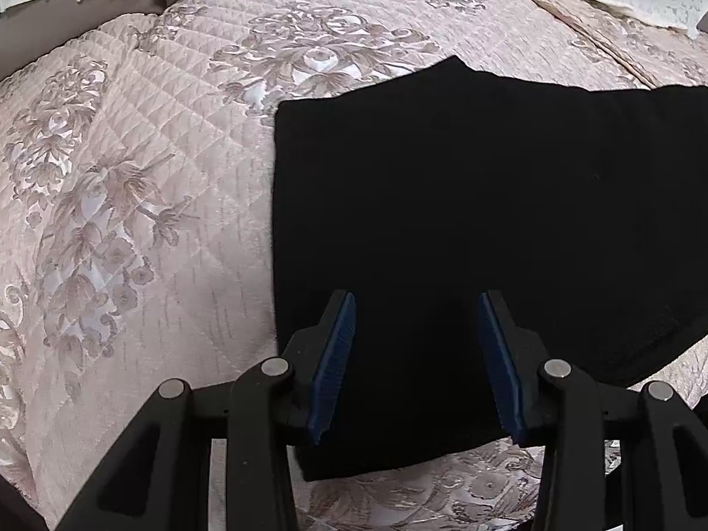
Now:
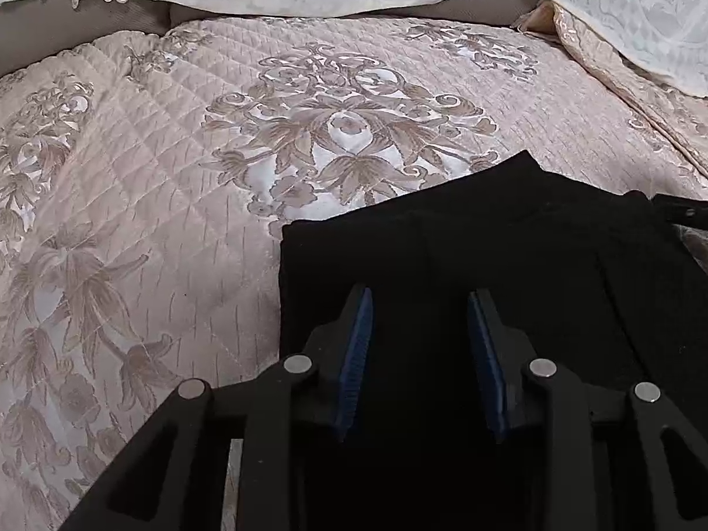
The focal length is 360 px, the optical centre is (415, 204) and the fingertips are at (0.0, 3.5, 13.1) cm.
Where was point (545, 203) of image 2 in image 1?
[474, 95]
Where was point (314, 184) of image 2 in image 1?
[294, 93]
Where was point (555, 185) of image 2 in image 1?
[482, 79]
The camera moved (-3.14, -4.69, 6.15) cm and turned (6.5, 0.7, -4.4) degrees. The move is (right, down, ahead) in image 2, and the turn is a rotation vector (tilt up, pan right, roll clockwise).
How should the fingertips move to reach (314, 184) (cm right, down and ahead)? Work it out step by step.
Match in image 1: (294, 93)
Lens distortion: too large to triangulate
Depth by eye: about 18.4 cm
Right of the camera: about -5.3 cm
Down from the camera: about -1.1 cm
From the fingertips = (right, down, depth) - fingertips = (-5.3, -1.1, 18.4) - (0.0, 3.5, 13.1) = (-5.3, -4.6, 5.3) cm
Between the fingers? no
